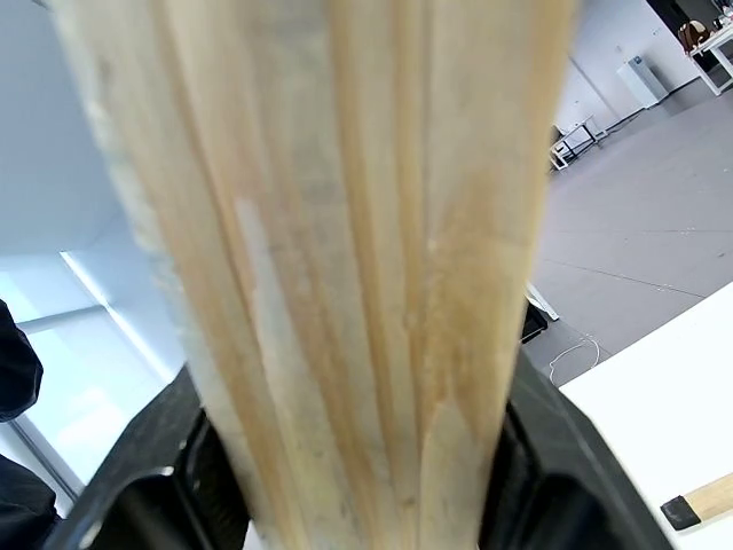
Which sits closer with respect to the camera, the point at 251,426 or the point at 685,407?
the point at 251,426

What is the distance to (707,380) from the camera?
43.5 cm

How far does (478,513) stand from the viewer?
6.3 cm

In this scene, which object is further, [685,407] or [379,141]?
[685,407]

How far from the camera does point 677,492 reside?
1.162 ft

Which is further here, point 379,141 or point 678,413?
point 678,413

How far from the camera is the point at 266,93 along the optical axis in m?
0.040

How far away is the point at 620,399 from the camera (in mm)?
514

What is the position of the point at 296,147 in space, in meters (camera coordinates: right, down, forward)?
(-0.008, -0.019, 0.043)

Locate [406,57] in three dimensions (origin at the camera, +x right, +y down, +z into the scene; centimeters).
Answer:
(0.5, -2.7, 3.9)

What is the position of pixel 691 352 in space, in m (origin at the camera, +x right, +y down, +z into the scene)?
(0.466, 0.076, 0.490)

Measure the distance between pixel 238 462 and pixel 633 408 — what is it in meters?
0.593

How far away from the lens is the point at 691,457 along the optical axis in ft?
1.225

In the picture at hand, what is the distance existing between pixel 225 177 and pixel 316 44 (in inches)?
0.74

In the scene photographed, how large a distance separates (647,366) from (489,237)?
64.7 centimetres

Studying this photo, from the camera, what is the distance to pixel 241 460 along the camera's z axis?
2.42 inches

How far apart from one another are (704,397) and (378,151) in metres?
0.578

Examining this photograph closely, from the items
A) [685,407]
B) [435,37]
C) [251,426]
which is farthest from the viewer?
[685,407]

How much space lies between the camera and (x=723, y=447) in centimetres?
35.6

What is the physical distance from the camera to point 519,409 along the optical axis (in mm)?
60

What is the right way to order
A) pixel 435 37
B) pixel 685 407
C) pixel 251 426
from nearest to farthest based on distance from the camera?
pixel 435 37 < pixel 251 426 < pixel 685 407
